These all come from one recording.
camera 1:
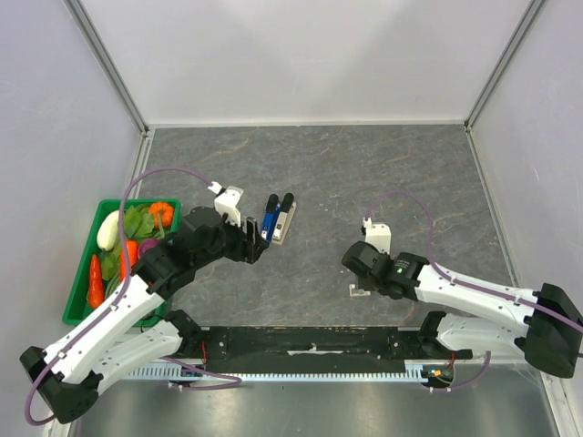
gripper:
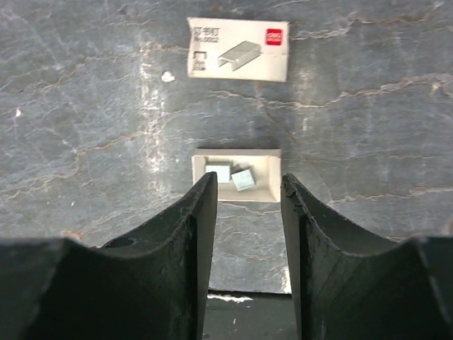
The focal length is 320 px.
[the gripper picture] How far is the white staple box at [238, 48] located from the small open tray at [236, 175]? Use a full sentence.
The distance separating the white staple box at [238, 48] and the small open tray at [236, 175] is roughly 7.7cm.
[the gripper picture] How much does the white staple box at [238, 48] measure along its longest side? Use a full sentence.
The actual length of the white staple box at [238, 48] is close to 5.2cm.
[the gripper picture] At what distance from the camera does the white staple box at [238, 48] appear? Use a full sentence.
The depth at the white staple box at [238, 48] is 16.9cm.
